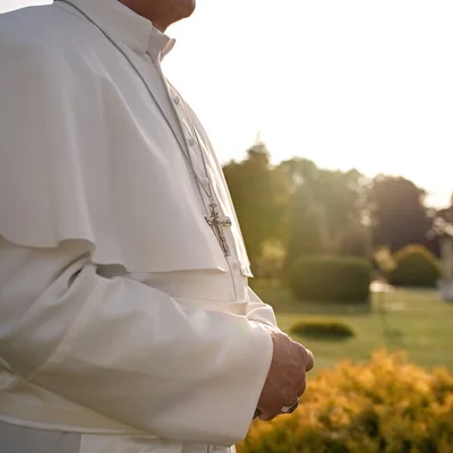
What's the depth to the crucifix pendant, in cm? Just the number.

140

What's the 3D distance the surface at (75, 264) to the crucifix pendant at (219, 225), in cm? Just the number.

25

Give me the depth of the surface at (195, 375). Report lengths in cm. Just the number.

122

